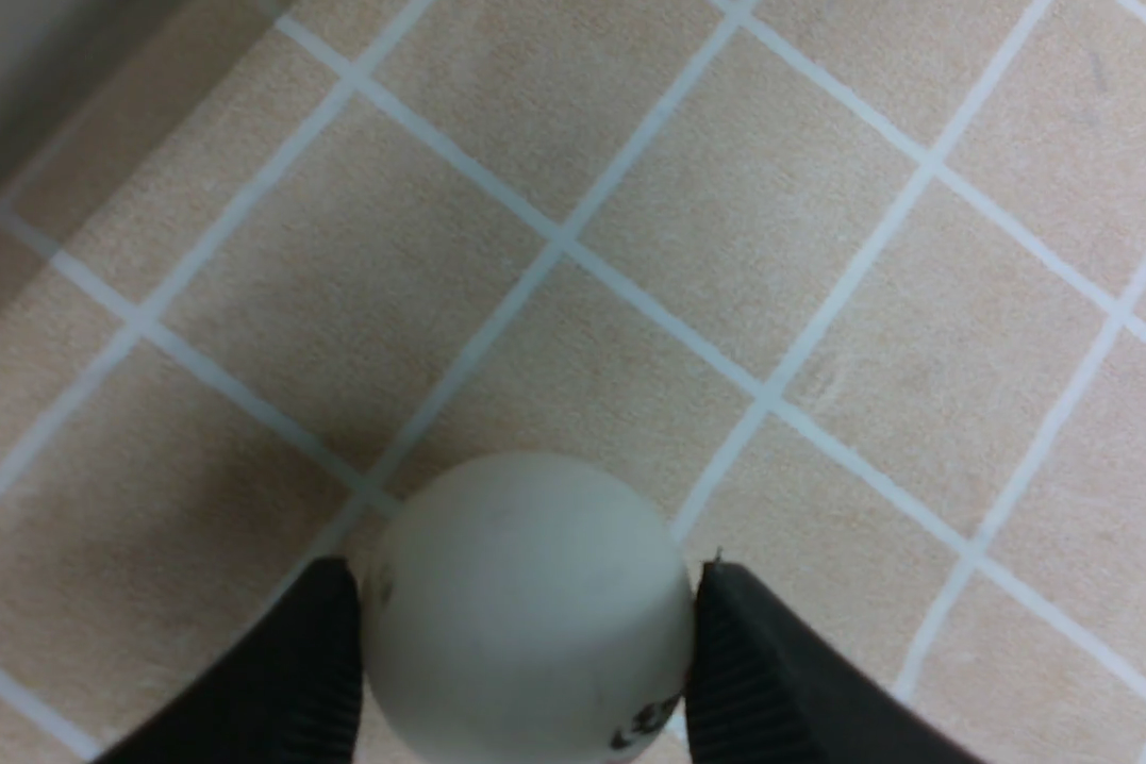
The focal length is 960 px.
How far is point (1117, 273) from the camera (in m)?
0.16
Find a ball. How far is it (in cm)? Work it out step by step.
Location: (528, 636)
Edge pixels: (363, 609), (693, 609)
Apparent size = 693 − 363 = 330 px
Physical size ≈ 3.7 cm
Depth = focal length × physical size / apparent size = 960 × 3.7 / 330 = 10.8 cm
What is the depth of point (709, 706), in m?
0.11
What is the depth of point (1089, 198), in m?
0.16
